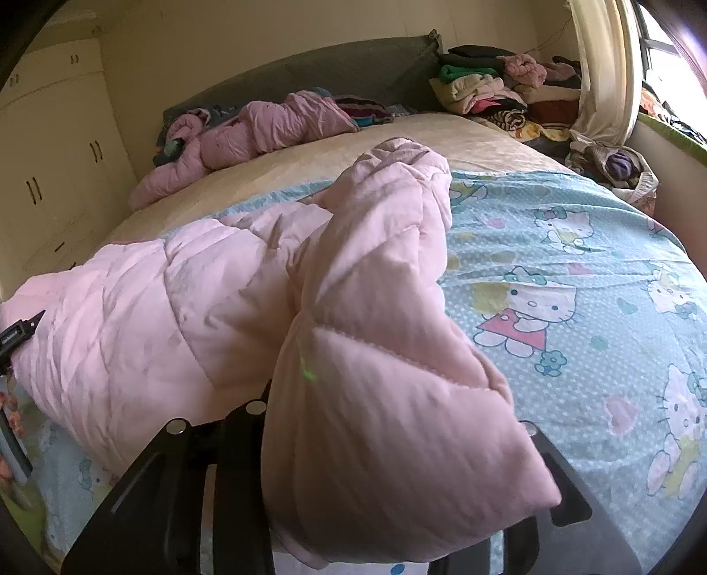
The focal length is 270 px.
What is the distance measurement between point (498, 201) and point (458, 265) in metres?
0.141

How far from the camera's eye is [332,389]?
0.066 metres

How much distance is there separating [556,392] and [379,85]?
179.8cm

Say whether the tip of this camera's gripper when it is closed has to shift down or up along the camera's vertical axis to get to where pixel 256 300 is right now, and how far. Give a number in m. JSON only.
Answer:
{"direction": "up", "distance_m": 0.031}

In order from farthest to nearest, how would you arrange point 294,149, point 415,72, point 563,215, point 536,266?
point 415,72 → point 294,149 → point 563,215 → point 536,266

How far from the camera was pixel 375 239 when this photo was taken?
10.1cm

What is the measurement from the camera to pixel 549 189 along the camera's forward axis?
0.947ft

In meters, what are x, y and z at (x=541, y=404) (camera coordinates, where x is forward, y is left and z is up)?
(0.122, -0.114, -0.069)

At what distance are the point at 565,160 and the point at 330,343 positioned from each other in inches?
54.80

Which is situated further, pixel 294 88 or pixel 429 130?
pixel 294 88

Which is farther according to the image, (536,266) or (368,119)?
(368,119)

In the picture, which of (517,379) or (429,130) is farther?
(429,130)

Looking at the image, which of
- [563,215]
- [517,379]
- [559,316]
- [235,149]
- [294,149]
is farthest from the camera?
[235,149]

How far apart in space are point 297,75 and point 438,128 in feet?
3.953

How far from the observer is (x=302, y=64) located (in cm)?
129.3

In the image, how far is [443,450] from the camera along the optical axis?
5.1 cm

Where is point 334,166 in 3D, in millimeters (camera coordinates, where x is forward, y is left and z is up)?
(522, 36, 257)

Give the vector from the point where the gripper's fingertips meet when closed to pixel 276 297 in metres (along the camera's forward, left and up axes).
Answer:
(0.004, 0.039, 0.032)

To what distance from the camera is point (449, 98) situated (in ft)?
3.543

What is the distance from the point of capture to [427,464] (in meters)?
0.050

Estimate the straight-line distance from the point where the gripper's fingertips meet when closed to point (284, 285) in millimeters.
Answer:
53

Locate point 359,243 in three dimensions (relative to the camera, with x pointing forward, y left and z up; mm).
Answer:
(98, -3, 17)

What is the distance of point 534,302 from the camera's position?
0.184 meters

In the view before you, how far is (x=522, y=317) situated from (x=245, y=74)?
209.3 cm

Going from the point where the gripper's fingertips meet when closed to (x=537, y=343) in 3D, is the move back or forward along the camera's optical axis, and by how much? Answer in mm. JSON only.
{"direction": "forward", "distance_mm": 28}

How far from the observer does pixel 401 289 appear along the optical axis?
8.1 cm
